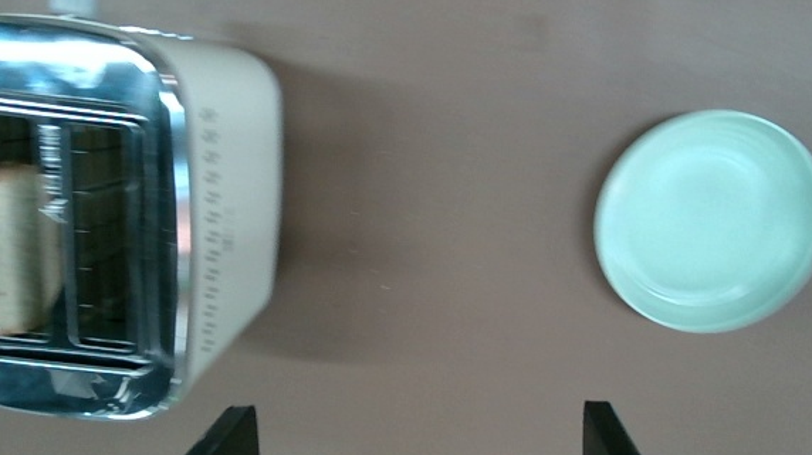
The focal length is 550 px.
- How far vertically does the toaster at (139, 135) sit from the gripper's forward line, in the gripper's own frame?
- up: 91 millimeters
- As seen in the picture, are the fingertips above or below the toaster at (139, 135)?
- below
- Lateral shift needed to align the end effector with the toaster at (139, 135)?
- left: 170 millimeters
